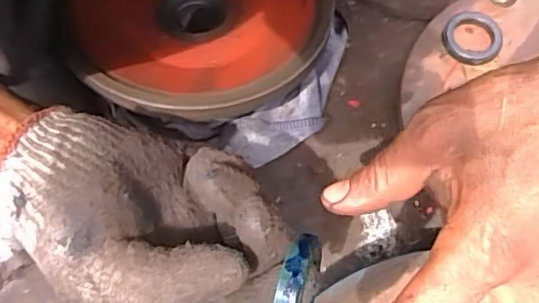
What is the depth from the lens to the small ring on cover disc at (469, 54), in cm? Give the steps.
Edge pixels: (441, 38), (503, 38)
Physical size across the line of sight ≈ 4.7 cm
Apparent size = 503 - 441 = 62 px
Focal length ≈ 590 px
Depth = focal length · physical size / apparent size = 590 · 4.7 / 62 = 44.7 cm
